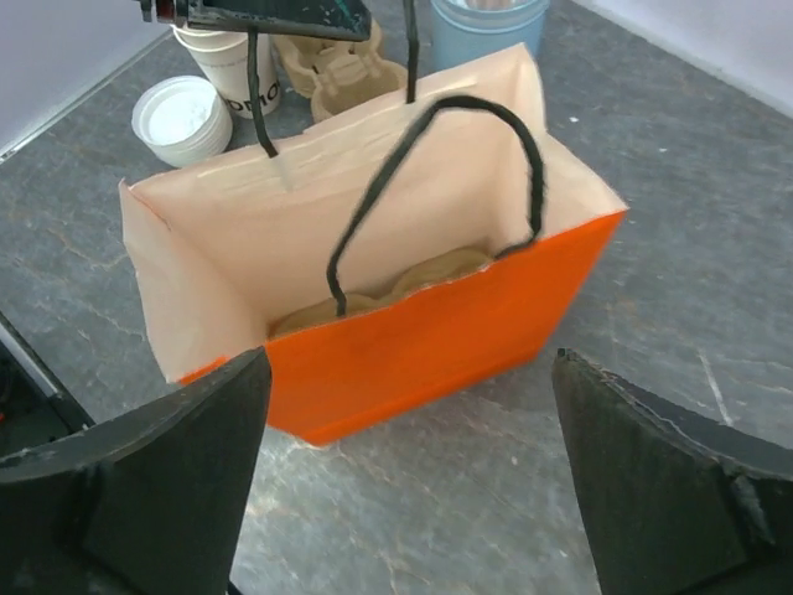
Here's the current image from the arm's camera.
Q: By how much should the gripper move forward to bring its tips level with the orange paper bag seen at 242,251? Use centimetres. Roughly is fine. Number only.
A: 15
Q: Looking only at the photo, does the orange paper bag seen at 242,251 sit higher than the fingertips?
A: yes
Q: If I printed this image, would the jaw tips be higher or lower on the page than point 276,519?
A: higher
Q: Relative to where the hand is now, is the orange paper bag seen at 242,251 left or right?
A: left
